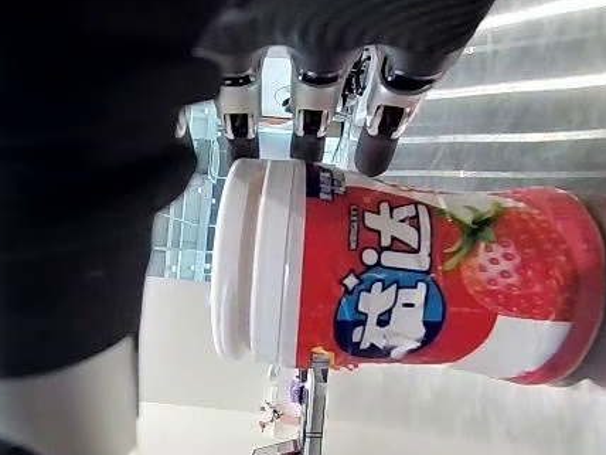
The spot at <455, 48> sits 10.0 centimeters from the camera.
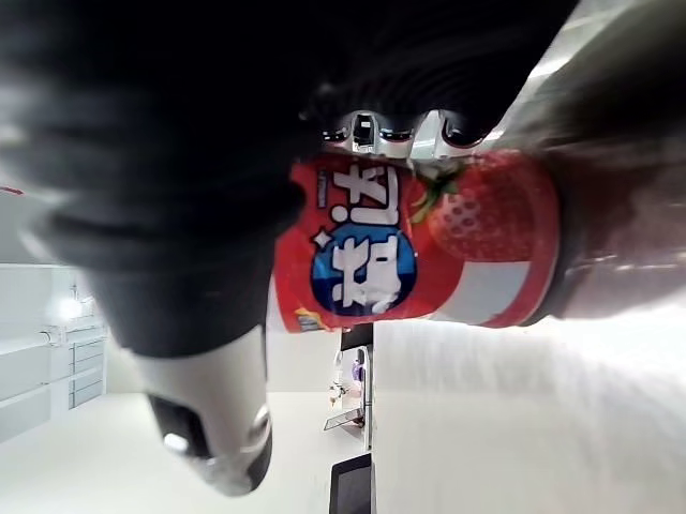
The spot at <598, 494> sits 8.2 centimeters from the camera.
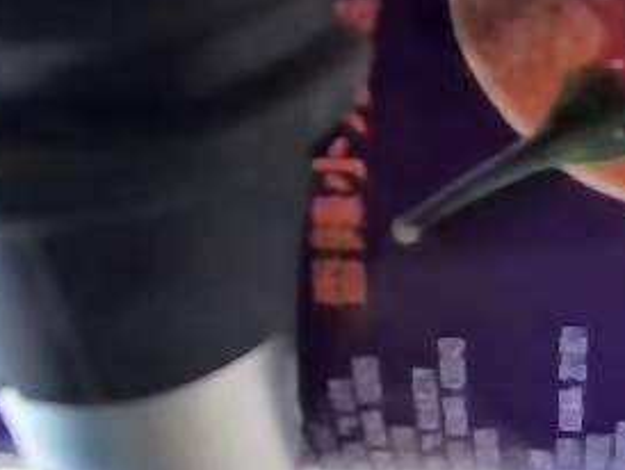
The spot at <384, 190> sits 7.1 centimeters from the camera.
